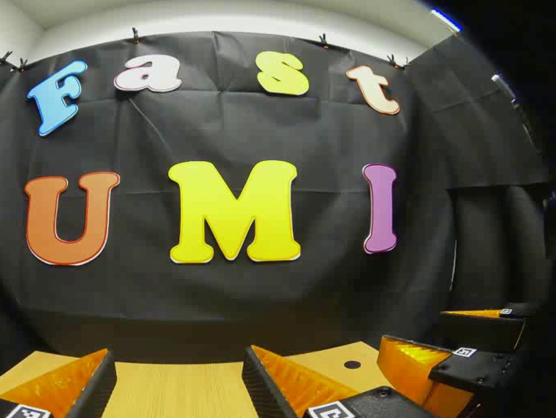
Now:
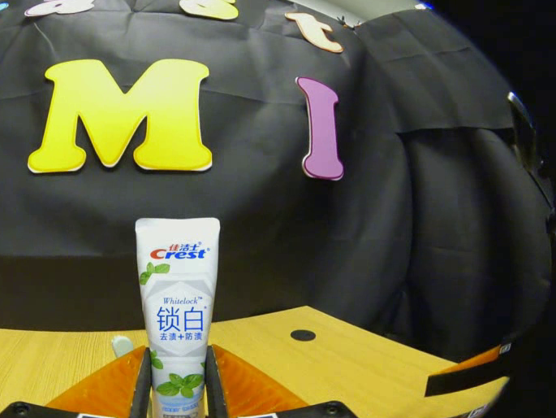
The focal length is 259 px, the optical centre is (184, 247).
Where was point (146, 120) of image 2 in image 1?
[254, 223]
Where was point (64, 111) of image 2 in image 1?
[192, 214]
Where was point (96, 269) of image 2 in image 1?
[219, 328]
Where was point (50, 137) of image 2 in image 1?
[185, 236]
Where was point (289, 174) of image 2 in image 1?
[353, 253]
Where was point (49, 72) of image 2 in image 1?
[171, 173]
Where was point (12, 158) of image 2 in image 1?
[153, 248]
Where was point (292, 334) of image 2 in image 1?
[345, 364]
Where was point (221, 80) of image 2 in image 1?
[304, 174]
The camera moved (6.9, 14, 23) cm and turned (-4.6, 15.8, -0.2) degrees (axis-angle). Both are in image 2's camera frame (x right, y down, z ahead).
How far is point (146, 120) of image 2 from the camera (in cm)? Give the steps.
In image 1: (254, 223)
Lens distortion: too large to triangulate
Depth by eye ≈ 42.7 cm
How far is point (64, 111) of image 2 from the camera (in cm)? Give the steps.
In image 1: (192, 214)
Lens distortion: too large to triangulate
Depth by eye ≈ 38.9 cm
